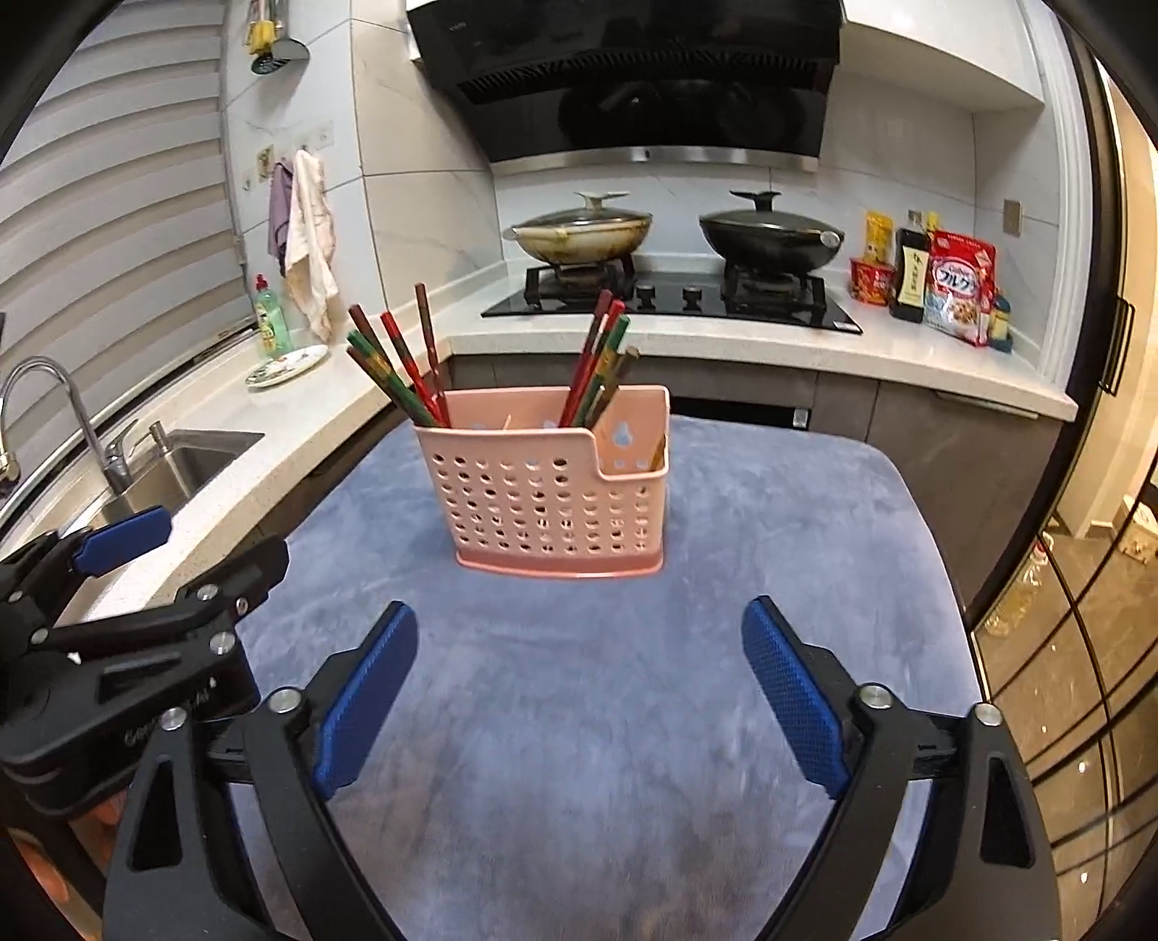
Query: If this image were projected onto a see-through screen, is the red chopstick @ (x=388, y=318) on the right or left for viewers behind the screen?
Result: right
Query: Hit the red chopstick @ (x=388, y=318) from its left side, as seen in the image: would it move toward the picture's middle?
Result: yes
